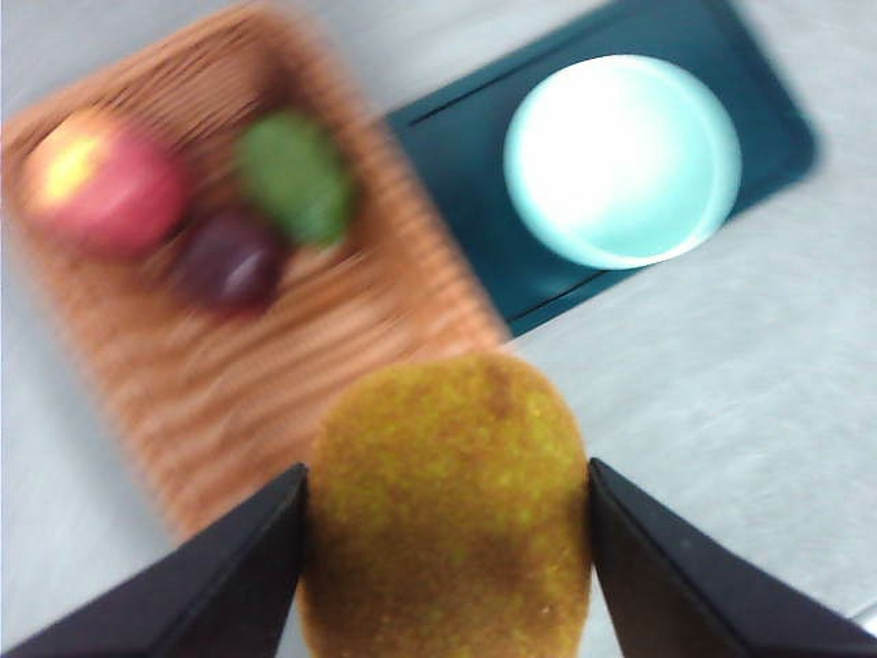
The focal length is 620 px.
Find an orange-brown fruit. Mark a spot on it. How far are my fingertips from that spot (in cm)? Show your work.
Where the fingertips would meet: pixel (454, 479), depth ~ 12.3 cm
Orange-brown fruit: pixel (446, 514), depth ~ 10.3 cm
Ahead = object depth - fingertip depth = 10.3 - 12.3 = -2.0 cm
Right of the fingertips ~ -0.2 cm
Down from the fingertips ~ 0.1 cm
Total distance = sqrt(ahead**2 + right**2 + down**2) = sqrt((-2.0)**2 + (-0.2)**2 + 0.1**2) = 2.0 cm
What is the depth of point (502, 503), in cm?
10.4
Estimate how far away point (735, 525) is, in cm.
39.1
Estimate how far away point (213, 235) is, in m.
0.326
